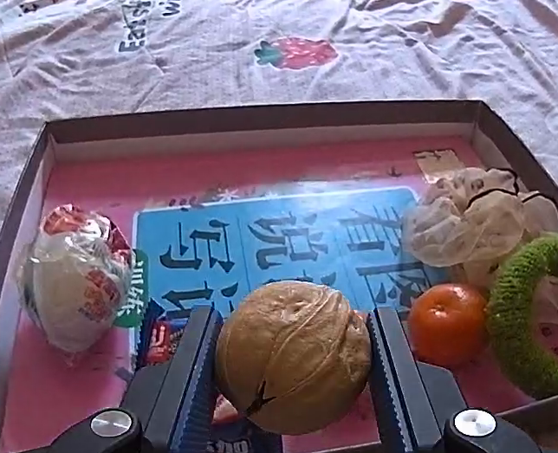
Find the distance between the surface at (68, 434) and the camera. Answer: Close to 77 millimeters.
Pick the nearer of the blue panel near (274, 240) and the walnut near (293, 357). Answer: Looks like the walnut.
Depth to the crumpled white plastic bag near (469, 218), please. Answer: Somewhere near 243 millimeters.
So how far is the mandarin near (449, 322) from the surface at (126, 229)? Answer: ~181 millimeters
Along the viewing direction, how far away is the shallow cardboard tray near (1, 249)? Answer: The camera is 242 millimeters from the shallow cardboard tray near (1, 249).
